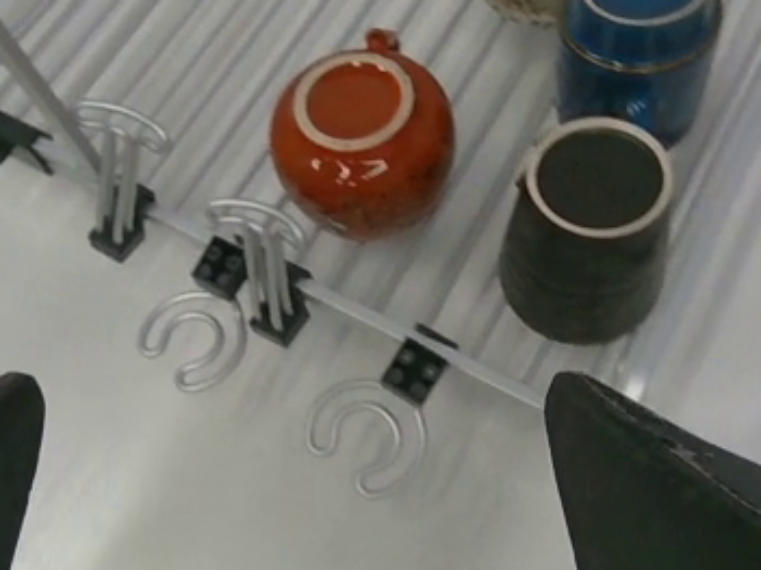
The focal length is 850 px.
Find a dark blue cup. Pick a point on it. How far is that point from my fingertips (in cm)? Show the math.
Where the fingertips would meet: at (292, 393), depth ~ 14.9 cm
Dark blue cup: at (645, 16), depth ~ 32.2 cm
Forward = object depth - fingertip depth = 32.2 - 14.9 = 17.3 cm
Right of the fingertips ~ 13.0 cm
Down from the fingertips ~ -12.0 cm
Distance = sqrt(forward**2 + right**2 + down**2) = sqrt(17.3**2 + 13.0**2 + (-12.0)**2) = 24.7 cm
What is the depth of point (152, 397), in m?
0.427
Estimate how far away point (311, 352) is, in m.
0.422
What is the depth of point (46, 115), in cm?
35.0
